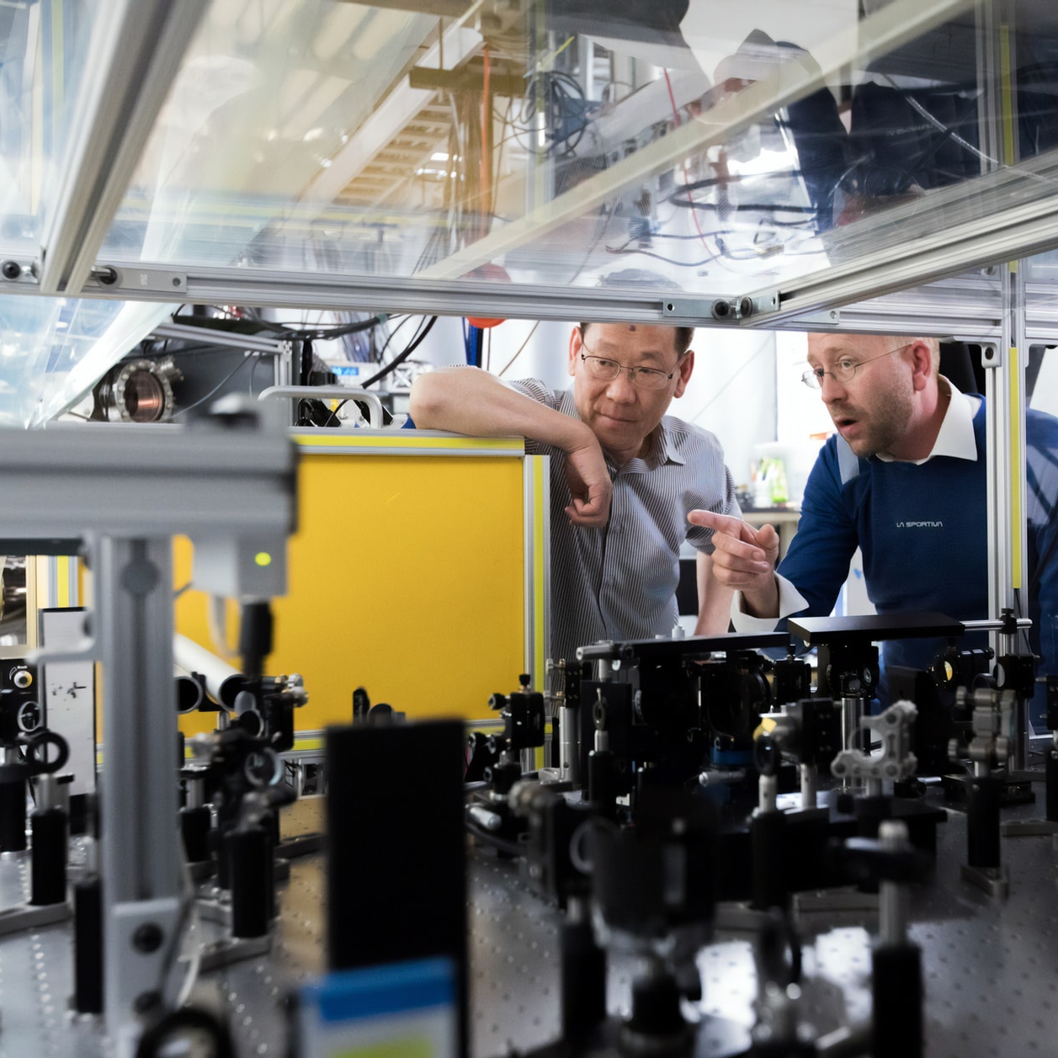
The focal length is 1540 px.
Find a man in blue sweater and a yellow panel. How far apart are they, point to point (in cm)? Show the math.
Man in blue sweater: pixel (919, 507), depth ≈ 203.4 cm
Yellow panel: pixel (395, 587), depth ≈ 174.5 cm
Offset in the image plane ≈ 65.4 cm
Depth offset = 203.4 - 174.5 = 28.9 cm
Distance = √(offset in the image plane² + depth offset²) = √(65.4² + 28.9²) = 71.5 cm
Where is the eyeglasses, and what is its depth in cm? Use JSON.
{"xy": [841, 369], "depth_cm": 209.2}
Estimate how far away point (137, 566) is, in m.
0.913
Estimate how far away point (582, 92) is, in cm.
114.3
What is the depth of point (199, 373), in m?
2.571
